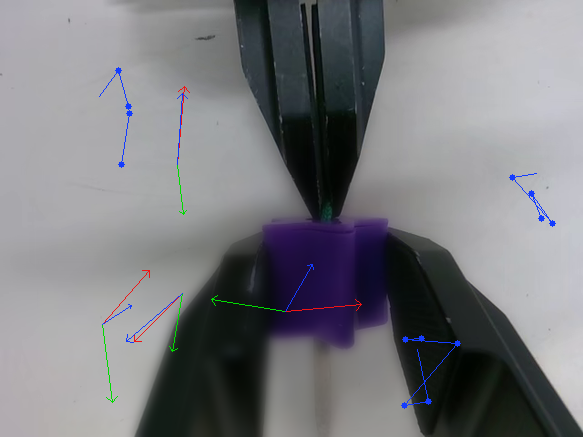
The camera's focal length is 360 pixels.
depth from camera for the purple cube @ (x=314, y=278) about 8 centimetres
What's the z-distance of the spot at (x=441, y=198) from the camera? about 11 centimetres
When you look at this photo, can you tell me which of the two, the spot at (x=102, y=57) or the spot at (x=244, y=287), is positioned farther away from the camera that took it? the spot at (x=102, y=57)
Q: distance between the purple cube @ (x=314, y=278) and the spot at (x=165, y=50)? about 8 centimetres
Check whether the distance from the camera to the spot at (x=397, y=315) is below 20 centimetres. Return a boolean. true
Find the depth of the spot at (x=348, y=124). about 8 centimetres
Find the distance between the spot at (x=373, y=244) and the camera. about 9 centimetres
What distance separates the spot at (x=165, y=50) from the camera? about 10 centimetres
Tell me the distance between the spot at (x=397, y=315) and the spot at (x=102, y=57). about 10 centimetres
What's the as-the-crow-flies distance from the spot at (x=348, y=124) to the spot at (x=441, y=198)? about 5 centimetres
